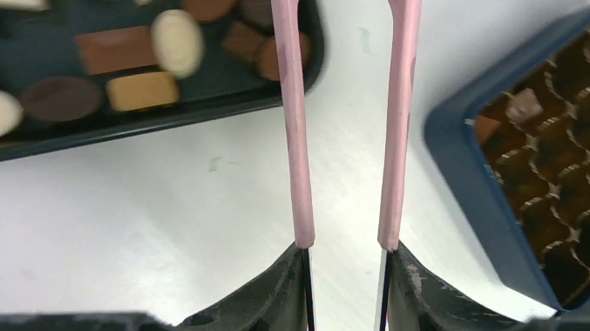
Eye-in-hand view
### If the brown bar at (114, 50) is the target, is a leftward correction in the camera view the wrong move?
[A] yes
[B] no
[B] no

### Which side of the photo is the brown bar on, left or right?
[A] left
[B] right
[A] left

